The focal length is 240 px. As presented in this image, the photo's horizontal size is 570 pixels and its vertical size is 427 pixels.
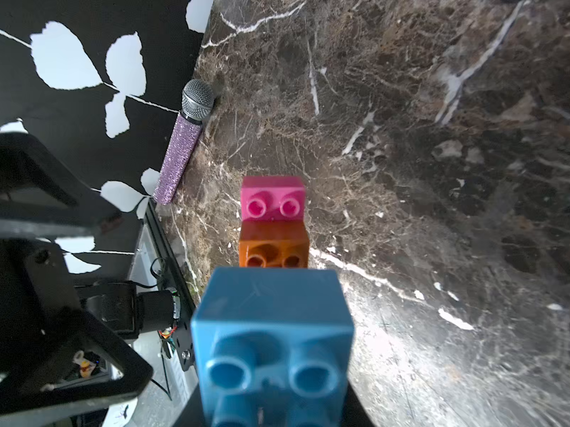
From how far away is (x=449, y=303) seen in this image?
16.0 centimetres

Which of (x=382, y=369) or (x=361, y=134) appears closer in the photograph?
(x=382, y=369)

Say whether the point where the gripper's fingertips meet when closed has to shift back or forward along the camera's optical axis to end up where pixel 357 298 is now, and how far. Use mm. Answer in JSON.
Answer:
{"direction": "forward", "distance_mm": 107}

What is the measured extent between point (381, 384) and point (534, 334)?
0.12 meters

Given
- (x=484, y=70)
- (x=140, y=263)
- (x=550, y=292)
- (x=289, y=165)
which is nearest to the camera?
(x=550, y=292)

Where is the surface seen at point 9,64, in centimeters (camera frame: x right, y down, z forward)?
(-45.0, -22.7, 36.6)

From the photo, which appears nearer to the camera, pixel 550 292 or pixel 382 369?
pixel 550 292

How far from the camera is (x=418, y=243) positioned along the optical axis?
6.92 inches

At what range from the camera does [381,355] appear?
183 mm

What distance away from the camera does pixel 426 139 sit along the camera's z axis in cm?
17.9

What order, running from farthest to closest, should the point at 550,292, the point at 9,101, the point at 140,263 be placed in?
1. the point at 140,263
2. the point at 9,101
3. the point at 550,292

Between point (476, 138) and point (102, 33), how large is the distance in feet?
1.89

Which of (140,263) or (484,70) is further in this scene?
(140,263)

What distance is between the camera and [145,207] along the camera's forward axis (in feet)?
1.97

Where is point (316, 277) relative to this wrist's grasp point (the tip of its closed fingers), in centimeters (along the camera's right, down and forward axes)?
(1.3, -3.9, -3.6)

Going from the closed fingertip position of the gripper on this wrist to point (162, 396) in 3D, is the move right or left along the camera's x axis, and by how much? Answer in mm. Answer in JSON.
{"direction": "left", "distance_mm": 29}

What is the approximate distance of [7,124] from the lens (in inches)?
15.49

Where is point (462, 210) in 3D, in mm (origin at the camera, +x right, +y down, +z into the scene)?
(112, -1, 161)

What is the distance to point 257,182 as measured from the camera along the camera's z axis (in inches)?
4.77

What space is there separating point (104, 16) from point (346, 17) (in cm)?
43.8

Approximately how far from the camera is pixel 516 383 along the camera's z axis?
136 millimetres

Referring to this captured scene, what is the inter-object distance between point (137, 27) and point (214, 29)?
0.15 metres

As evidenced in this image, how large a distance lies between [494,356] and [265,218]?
15.1 cm

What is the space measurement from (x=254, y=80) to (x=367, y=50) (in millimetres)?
166

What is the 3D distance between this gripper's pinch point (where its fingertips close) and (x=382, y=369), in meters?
0.13

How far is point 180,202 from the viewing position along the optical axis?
46.4cm

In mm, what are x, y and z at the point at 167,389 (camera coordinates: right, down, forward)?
(-35, 49, 67)
